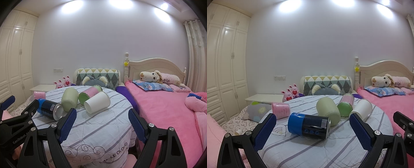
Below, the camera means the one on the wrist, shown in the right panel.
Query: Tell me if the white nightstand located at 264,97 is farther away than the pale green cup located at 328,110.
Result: yep
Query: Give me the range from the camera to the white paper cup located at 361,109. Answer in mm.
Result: 254 millimeters
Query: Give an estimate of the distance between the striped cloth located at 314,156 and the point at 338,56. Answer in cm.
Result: 133.4 centimeters
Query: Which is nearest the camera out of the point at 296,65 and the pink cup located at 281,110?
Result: the pink cup located at 281,110
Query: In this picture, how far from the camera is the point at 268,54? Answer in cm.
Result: 146.7 centimeters
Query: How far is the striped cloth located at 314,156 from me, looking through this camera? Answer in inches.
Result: 5.9 inches
